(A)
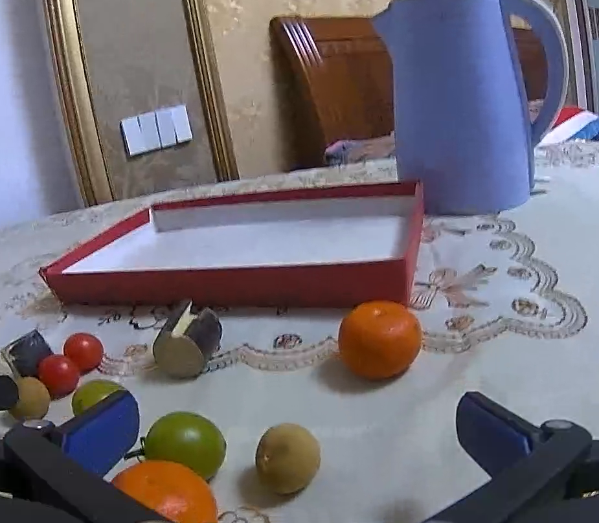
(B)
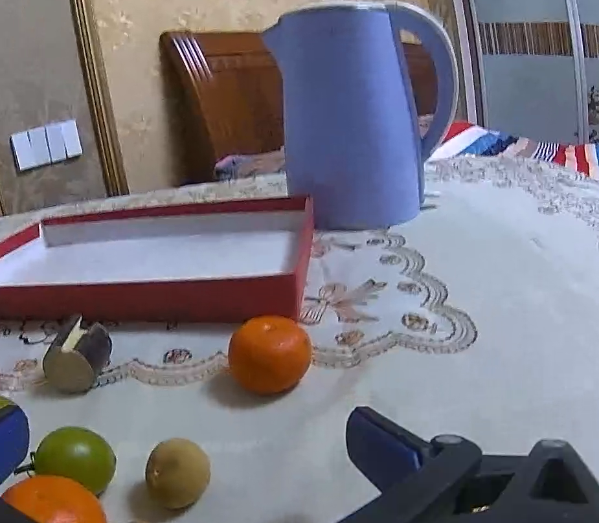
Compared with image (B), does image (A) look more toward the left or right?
left

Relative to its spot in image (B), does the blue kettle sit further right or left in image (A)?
right

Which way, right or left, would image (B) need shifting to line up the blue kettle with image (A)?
right

